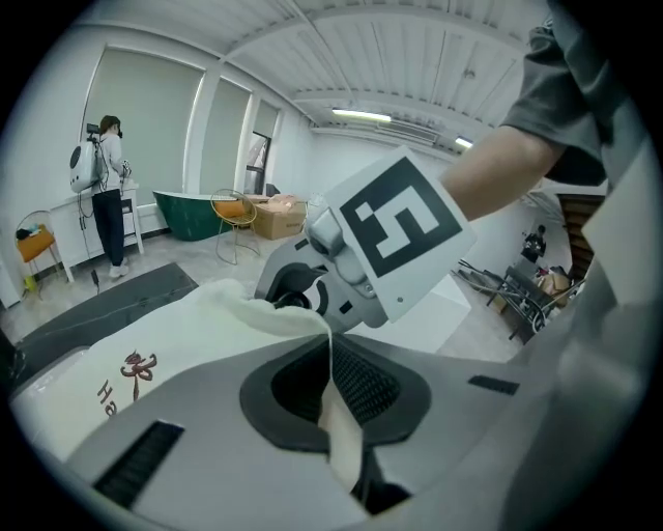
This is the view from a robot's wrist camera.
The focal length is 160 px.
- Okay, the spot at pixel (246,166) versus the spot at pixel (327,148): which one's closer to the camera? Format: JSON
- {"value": "spot at pixel (246,166)"}
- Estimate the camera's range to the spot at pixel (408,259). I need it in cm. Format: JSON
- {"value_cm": 8}
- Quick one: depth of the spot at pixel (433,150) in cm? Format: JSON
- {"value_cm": 273}
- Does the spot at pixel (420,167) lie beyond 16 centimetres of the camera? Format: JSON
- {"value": false}
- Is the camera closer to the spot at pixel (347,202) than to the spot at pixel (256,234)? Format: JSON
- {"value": true}
